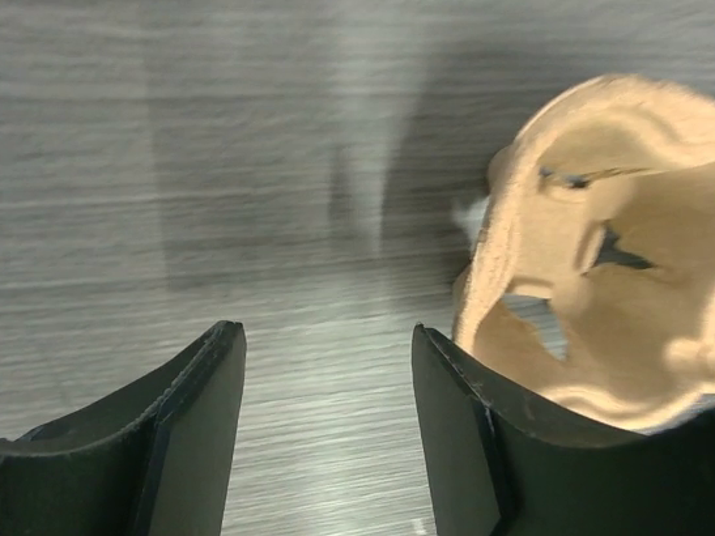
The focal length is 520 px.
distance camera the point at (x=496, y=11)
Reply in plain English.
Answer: The depth is 157 mm.
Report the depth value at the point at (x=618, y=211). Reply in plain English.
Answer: 190 mm.
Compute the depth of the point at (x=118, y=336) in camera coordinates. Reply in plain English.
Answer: 162 mm from the camera.
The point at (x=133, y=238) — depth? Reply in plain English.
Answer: The point at (x=133, y=238) sits about 152 mm away.
